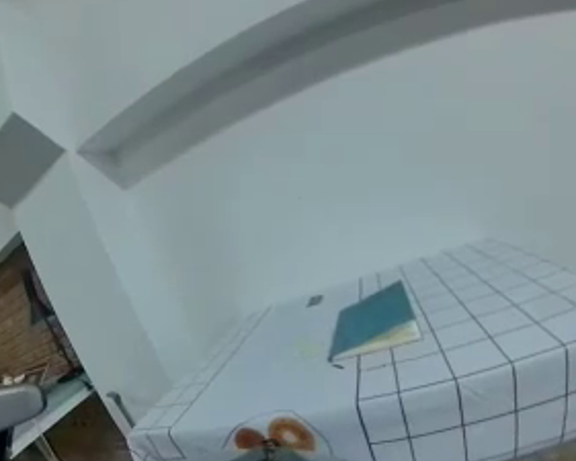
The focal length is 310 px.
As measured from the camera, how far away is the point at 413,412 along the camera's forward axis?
30.5 cm

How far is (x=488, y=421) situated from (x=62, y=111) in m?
1.281

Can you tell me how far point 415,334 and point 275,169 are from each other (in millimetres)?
631

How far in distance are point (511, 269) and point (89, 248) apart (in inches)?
43.27

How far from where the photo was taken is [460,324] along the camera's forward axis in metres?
0.412

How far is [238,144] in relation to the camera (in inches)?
36.38

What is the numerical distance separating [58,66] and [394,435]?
131.2 centimetres

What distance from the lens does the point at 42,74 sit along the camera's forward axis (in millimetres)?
823

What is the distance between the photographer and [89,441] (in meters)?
1.223

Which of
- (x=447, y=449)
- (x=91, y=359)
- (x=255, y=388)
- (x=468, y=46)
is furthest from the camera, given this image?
(x=91, y=359)

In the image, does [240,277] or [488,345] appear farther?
[240,277]

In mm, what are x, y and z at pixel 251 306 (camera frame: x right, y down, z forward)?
(-121, 246, 975)

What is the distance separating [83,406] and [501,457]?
67.19 inches

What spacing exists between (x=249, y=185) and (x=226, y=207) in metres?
0.100

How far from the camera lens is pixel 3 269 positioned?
3.949ft

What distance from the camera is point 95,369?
91.2cm

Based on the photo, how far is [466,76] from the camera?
0.783m

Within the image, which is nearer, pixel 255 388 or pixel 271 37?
pixel 255 388

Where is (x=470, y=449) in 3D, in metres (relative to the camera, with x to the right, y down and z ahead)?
(0.236, 0.262, 0.292)

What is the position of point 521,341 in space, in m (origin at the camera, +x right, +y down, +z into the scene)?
(0.292, 0.123, 0.313)

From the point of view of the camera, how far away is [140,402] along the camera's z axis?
88.4 cm

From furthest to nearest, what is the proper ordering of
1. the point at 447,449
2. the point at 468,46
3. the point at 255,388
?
1. the point at 468,46
2. the point at 255,388
3. the point at 447,449

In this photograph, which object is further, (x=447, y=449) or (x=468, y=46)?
(x=468, y=46)
